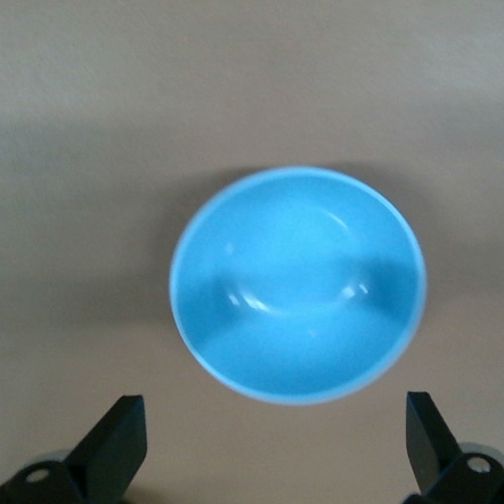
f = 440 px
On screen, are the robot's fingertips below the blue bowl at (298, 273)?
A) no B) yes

B) yes

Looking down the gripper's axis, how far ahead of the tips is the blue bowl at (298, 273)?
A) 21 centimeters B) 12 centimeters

B) 12 centimeters

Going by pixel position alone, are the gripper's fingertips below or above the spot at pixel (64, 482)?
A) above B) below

A) above

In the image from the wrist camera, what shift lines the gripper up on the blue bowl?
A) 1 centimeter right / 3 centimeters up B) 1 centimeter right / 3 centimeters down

A) 1 centimeter right / 3 centimeters up

